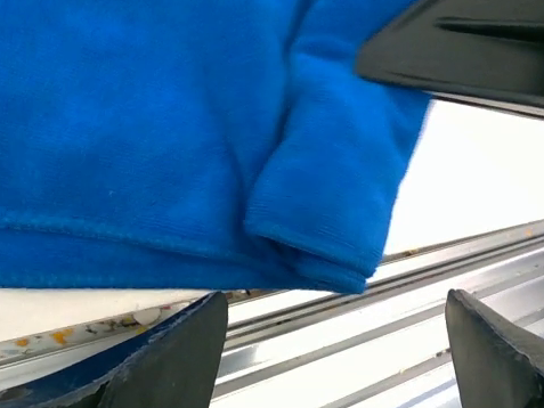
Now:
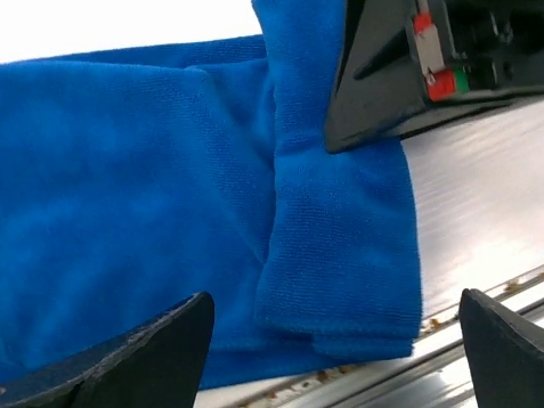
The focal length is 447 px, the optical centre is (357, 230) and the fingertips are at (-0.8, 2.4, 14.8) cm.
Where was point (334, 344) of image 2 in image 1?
[325, 270]
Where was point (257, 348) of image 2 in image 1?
[207, 255]
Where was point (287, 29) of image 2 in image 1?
out of view
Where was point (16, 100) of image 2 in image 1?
out of view
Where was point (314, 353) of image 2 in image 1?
[271, 273]
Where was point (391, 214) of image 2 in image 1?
[400, 161]
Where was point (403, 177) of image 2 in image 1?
[416, 130]
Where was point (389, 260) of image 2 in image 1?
[385, 203]
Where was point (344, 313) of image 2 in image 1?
[349, 243]
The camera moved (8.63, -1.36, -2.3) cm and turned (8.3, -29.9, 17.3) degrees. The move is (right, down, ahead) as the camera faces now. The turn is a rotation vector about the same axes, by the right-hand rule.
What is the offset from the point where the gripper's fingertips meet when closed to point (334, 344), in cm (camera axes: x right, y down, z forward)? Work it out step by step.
Same point in image 1: (325, 270)
Lens distortion: small
Corrected for the turn = (325, 270) rotated by (-8.3, 29.9, -17.3) degrees = (599, 316)
Parallax in x = 599 - 334 = 265 px
Pixels from centre = 599 - 357 = 242 px
Depth = (focal length × move right - pixels from centre × move ahead) / parallax = (447 × 8.63 - 242 × (-2.3)) / 265 = (3857.61 - (-556.6)) / 265 = 4414.21 / 265 = 16.7 cm
Right of the camera = (x - centre x) × depth / focal length = (334 - 357) × 16.7 / 447 = -0.9 cm
Down from the camera = (y - centre y) × depth / focal length = (344 - 230) × 16.7 / 447 = 4.3 cm
Offset = (right, down, depth) - fingertips = (-0.9, 4.3, 16.7) - (-0.8, 2.4, 14.8) = (-0.1, 1.9, 1.9) cm
Would the fingertips close on that exact spot? no
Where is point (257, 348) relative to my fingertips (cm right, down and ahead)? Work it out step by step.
Same point in image 1: (207, 255)
Lens distortion: small
Corrected for the turn = (207, 255) rotated by (-8.3, 29.9, -17.3) degrees = (467, 328)
Parallax in x = 467 - 257 = 210 px
Pixels from centre = 467 - 357 = 110 px
Depth = (focal length × move right - pixels from centre × move ahead) / parallax = (447 × 8.63 - 110 × (-2.3)) / 210 = (3857.61 - (-253)) / 210 = 4110.61 / 210 = 19.6 cm
Right of the camera = (x - centre x) × depth / focal length = (257 - 357) × 19.6 / 447 = -4.4 cm
Down from the camera = (y - centre y) × depth / focal length = (348 - 230) × 19.6 / 447 = 5.2 cm
Offset = (right, down, depth) - fingertips = (-4.4, 5.2, 19.6) - (-0.8, 2.4, 14.8) = (-3.6, 2.8, 4.8) cm
Would the fingertips close on that exact spot? no
